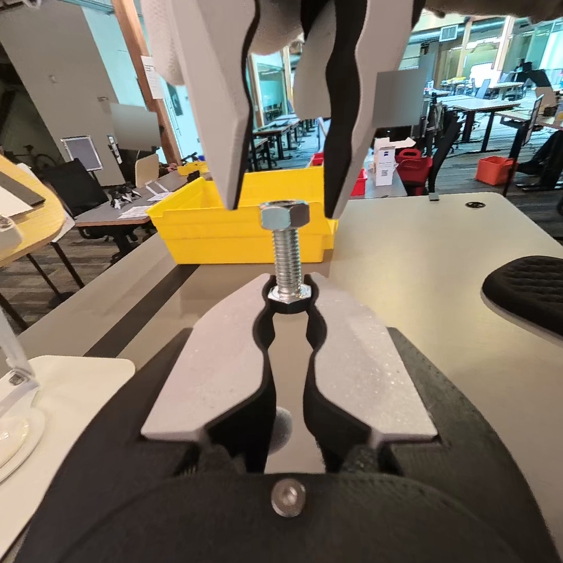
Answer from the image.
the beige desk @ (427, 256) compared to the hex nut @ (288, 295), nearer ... The hex nut
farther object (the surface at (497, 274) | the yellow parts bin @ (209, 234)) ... The yellow parts bin @ (209, 234)
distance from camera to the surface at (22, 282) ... 325.2 centimeters
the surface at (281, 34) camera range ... 13.9 centimeters
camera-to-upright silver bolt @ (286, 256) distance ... 10.0 centimeters
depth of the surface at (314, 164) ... 243.1 centimeters
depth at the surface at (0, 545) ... 18.8 centimeters
